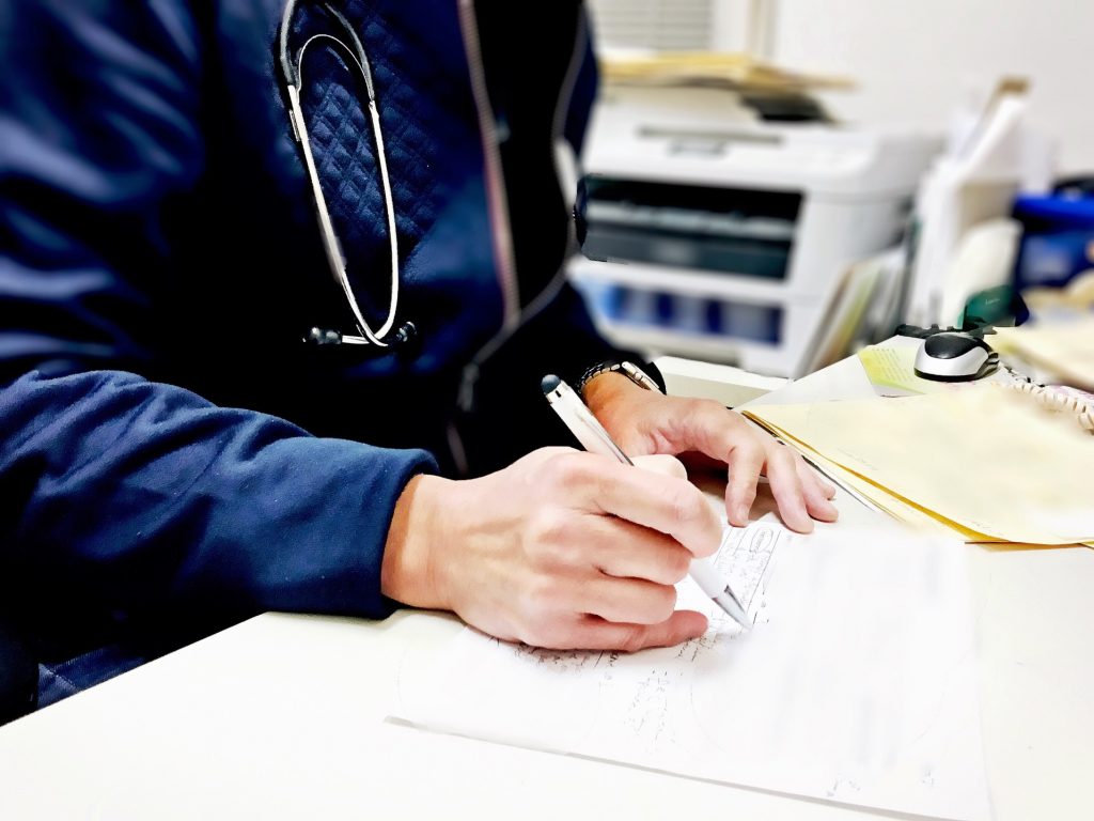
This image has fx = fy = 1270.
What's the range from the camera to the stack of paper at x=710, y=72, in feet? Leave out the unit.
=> 4.6
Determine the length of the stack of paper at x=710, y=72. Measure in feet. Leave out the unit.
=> 0.9
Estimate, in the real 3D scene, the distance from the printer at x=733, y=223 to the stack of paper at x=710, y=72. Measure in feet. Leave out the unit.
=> 0.8
